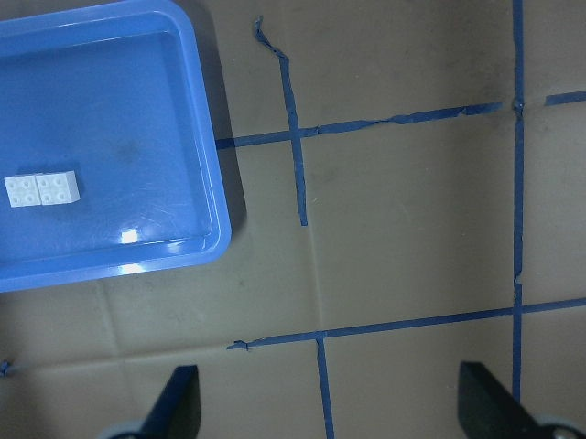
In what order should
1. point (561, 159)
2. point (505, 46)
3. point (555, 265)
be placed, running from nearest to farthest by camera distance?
point (505, 46) → point (561, 159) → point (555, 265)

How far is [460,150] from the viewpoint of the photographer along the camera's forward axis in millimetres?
458

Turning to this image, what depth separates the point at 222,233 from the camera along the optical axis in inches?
17.72

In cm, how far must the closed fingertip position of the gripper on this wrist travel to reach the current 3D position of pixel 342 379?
39.8

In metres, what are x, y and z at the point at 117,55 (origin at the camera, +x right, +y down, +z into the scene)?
(-0.180, -0.167, 0.432)

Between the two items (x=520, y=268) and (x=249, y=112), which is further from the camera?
(x=520, y=268)

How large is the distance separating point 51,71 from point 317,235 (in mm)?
327

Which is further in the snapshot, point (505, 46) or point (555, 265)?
point (555, 265)

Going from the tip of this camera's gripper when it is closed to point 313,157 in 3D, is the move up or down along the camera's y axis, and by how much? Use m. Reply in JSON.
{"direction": "up", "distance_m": 0.124}

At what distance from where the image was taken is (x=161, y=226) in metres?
0.477

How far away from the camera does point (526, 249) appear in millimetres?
487

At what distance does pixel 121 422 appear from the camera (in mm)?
546

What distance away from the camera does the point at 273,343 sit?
0.516 metres

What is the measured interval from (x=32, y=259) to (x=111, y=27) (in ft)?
0.895

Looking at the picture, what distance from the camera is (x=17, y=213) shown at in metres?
0.474

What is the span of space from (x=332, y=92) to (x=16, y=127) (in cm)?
33.7

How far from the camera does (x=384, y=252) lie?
1.599 feet

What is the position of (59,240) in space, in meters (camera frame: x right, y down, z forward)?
(-0.267, 0.024, 0.482)

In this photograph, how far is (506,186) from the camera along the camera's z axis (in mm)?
468

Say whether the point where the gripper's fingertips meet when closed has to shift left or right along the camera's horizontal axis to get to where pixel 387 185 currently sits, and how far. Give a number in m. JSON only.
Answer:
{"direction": "right", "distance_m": 0.090}

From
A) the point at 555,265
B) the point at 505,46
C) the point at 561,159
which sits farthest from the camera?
the point at 555,265

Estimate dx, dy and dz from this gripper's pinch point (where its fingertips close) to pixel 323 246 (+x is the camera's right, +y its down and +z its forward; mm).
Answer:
(21, -27, 325)

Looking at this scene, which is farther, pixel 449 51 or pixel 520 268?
pixel 520 268

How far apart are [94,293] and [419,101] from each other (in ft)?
1.393

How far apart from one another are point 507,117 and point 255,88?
268mm

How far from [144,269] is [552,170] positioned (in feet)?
1.499

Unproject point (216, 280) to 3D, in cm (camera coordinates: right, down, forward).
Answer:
(-9.1, 7.1, 49.5)
